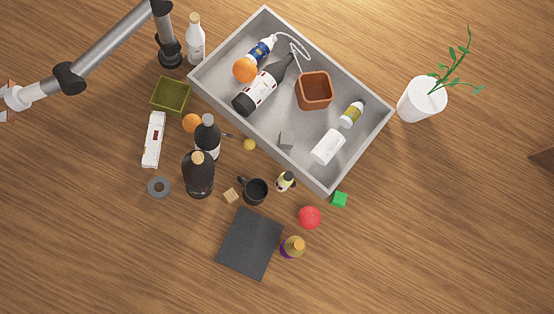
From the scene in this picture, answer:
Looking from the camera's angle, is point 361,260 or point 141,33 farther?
point 141,33

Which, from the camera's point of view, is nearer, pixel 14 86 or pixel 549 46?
pixel 14 86

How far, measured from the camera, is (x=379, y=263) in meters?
1.288

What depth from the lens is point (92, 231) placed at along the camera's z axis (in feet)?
3.843

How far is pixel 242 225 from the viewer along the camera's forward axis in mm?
1228

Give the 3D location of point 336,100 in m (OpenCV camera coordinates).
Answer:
(0.216, -0.204, 1.438)

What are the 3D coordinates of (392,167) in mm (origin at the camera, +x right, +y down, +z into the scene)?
(406, 36, 1399)

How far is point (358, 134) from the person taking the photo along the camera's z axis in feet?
4.633

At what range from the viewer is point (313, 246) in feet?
4.160

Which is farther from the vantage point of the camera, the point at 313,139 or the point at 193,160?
the point at 313,139

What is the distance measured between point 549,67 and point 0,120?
6.497 feet

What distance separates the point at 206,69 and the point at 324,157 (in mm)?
503

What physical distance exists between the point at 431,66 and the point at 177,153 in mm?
1026

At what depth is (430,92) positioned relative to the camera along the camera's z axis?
52.80 inches

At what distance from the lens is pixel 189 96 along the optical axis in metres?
1.338

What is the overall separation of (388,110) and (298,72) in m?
0.346

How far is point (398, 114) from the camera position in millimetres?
1465
